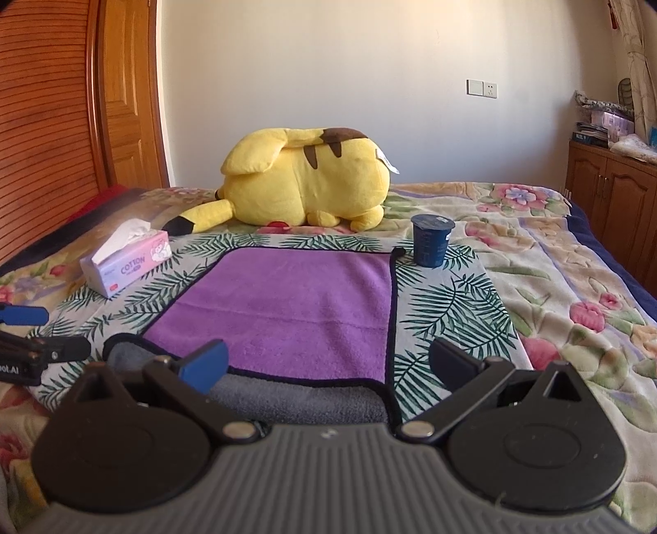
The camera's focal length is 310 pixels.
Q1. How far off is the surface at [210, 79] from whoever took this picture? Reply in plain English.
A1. 1.453 m.

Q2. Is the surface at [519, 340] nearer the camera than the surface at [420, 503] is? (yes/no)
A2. no

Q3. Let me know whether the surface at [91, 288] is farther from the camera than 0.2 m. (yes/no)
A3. yes

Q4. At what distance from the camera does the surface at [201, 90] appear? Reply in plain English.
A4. Estimated at 1.492 m.

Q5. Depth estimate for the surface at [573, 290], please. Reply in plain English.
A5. 0.397 m from the camera.

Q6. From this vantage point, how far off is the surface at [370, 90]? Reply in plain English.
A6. Around 1.375 m.

